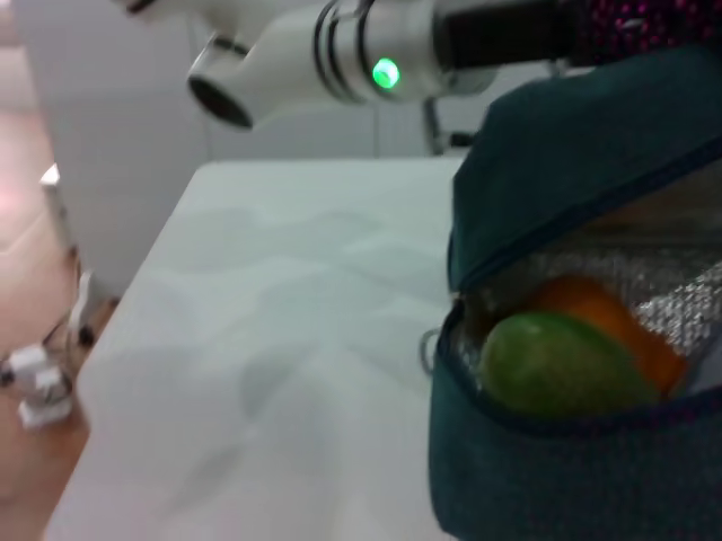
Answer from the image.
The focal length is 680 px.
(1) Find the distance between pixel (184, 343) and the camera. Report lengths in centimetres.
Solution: 42.2 cm
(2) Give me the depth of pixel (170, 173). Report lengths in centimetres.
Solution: 149.1 cm
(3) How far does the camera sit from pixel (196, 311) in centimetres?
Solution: 45.4 cm
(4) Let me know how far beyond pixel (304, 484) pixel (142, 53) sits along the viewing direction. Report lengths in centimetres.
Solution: 103.3 cm
